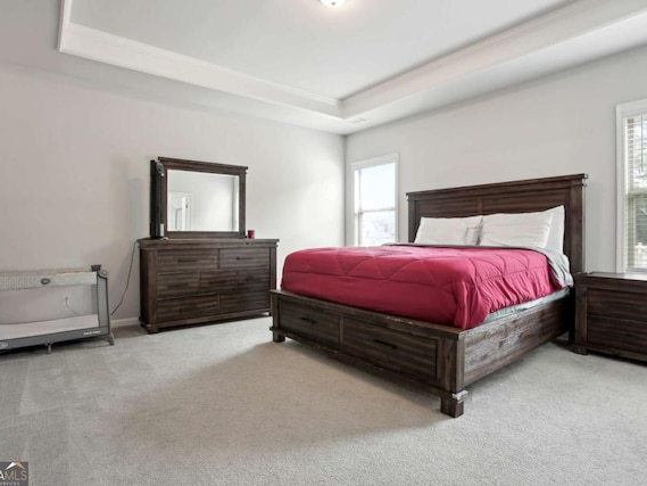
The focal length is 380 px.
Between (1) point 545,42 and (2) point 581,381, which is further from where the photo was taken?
(1) point 545,42

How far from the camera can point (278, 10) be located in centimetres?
301

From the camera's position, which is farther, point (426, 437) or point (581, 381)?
point (581, 381)

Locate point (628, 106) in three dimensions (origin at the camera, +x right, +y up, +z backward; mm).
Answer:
(2626, 1176, -3267)

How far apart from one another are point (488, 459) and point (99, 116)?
14.6ft

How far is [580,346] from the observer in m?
3.08

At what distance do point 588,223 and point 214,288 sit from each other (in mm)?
3782

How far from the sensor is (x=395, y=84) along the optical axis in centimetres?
442

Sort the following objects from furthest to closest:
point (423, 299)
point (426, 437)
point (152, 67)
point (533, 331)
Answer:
point (152, 67)
point (533, 331)
point (423, 299)
point (426, 437)

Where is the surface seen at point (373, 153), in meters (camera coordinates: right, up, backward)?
(0.75, 1.35, -5.64)

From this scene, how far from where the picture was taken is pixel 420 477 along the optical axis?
60.2 inches

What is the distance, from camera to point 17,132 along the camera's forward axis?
349 cm

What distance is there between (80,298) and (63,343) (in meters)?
0.61

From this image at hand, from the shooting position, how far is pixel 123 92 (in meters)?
4.04

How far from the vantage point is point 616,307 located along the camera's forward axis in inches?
114

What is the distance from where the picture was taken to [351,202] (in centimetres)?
602

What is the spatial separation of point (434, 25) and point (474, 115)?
4.79 feet

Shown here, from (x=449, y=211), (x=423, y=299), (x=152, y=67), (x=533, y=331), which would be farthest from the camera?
(x=449, y=211)

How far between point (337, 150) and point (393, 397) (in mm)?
4473

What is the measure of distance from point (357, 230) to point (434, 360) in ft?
13.1

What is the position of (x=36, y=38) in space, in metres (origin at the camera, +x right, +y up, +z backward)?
(-2.32, 1.66, -3.02)

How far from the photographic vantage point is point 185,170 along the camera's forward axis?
4358mm

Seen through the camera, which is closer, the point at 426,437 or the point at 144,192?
the point at 426,437
